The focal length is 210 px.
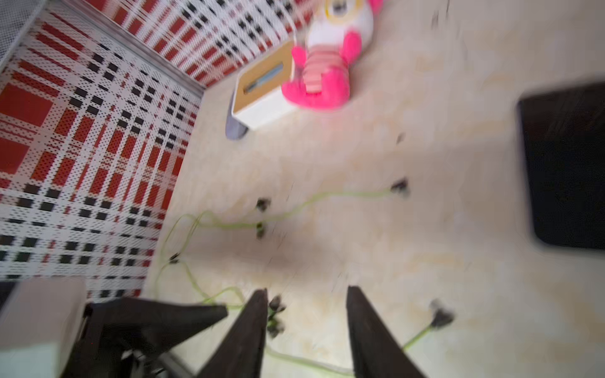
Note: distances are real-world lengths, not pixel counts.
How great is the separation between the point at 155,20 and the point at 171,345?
0.751m

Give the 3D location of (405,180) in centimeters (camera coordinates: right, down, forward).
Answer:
(13.1, -0.7, 27.7)

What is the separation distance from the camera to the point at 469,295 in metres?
0.207

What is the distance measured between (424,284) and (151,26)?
861 mm

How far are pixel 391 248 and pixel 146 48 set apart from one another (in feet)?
2.873

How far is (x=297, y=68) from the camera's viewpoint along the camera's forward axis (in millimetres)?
402

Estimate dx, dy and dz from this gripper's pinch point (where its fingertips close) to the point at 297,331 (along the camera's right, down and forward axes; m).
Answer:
(-0.010, 0.143, 0.206)

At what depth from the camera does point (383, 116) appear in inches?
12.75

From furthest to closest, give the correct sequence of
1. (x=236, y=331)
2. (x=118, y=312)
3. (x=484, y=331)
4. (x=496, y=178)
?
(x=496, y=178)
(x=484, y=331)
(x=118, y=312)
(x=236, y=331)

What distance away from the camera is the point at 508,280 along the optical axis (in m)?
0.194

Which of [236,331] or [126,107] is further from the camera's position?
[126,107]

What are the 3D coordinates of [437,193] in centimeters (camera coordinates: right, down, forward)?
(15.7, 0.8, 25.0)

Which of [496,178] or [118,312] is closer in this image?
[118,312]

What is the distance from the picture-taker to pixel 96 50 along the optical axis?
0.620 meters

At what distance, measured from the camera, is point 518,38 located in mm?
248

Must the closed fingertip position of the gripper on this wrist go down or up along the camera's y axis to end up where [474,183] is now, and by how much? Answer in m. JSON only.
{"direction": "up", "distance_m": 0.053}

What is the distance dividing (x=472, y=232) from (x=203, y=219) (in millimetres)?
553

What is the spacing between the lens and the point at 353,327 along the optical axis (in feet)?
0.288

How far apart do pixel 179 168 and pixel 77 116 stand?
28.2 centimetres

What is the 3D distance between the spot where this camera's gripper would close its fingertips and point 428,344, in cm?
19.8

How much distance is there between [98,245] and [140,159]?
0.840 ft

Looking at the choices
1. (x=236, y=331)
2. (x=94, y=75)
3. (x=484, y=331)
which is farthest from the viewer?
(x=94, y=75)

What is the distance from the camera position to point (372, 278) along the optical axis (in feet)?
0.867

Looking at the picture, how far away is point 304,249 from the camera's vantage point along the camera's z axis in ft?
1.104

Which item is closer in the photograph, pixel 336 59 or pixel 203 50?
pixel 336 59

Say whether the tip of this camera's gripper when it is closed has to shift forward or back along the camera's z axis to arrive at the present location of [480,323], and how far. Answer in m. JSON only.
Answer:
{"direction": "forward", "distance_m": 0.101}

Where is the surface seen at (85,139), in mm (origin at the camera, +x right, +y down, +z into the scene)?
(-609, -120, 586)
